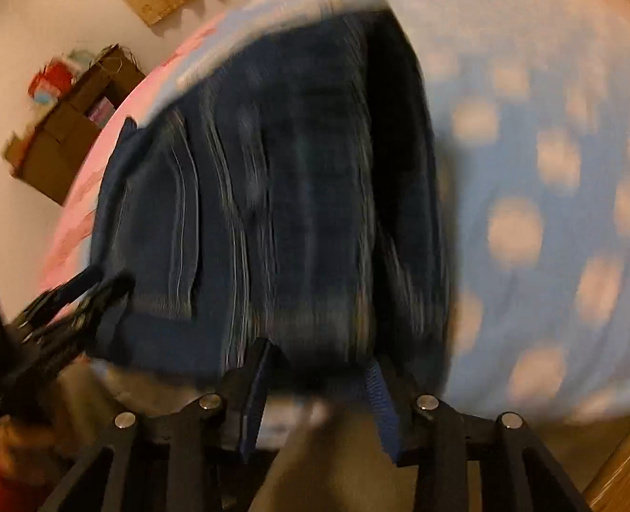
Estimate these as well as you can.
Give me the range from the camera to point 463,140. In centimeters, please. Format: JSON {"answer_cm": 13.4}
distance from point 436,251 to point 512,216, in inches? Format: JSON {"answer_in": 1.7}
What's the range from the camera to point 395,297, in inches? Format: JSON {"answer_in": 4.4}
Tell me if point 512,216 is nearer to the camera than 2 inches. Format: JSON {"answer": false}
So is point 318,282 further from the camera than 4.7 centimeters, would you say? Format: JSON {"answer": true}
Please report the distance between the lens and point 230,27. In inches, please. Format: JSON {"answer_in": 20.2}
